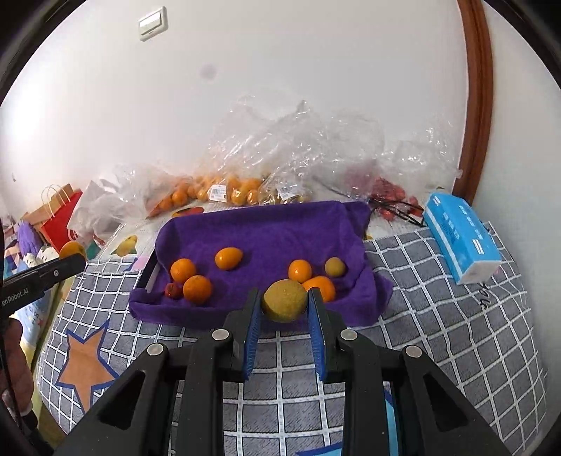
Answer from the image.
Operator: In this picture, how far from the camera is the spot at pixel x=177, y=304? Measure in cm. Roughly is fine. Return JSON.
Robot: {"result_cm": 27}
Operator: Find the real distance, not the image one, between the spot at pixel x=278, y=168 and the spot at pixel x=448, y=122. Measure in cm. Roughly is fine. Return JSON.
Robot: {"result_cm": 46}
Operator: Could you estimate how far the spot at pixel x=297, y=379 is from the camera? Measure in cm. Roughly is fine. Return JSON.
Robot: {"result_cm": 19}
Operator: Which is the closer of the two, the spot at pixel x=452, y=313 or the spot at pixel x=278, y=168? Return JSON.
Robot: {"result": "spot at pixel x=452, y=313"}
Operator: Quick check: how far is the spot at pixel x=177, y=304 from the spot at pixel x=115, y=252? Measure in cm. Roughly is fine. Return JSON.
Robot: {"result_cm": 26}
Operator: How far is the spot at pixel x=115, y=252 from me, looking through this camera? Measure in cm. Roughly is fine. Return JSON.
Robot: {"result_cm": 38}
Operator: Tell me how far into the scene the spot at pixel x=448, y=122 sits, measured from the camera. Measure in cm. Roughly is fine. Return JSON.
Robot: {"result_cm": 37}
